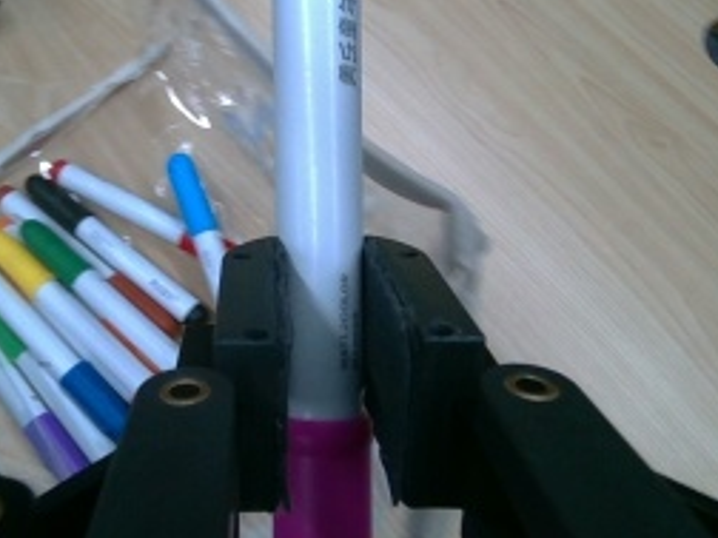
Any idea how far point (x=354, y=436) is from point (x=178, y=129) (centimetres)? About 31.1 centimetres.
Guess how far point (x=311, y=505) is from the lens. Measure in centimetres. Roughly 9.6 centimetres from the viewpoint.
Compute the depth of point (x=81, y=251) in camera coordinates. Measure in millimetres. I'd say 323 millimetres.
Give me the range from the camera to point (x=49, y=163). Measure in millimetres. 349 millimetres from the camera.
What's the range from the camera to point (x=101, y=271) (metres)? About 0.321 metres from the camera.
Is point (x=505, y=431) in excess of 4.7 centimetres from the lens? Yes
